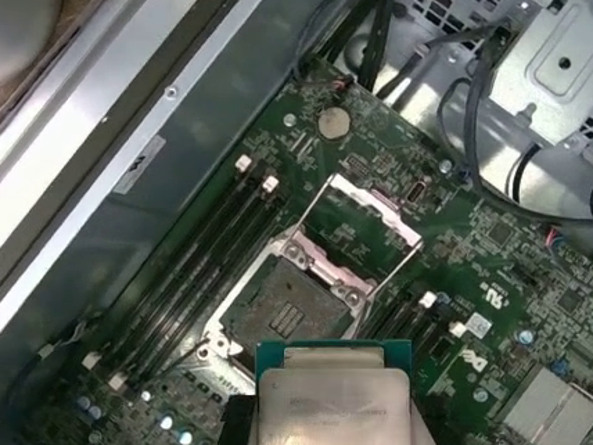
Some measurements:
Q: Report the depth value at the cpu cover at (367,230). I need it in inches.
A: 13 inches
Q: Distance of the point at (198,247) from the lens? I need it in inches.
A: 13 inches
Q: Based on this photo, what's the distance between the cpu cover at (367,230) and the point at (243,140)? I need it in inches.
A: 4 inches
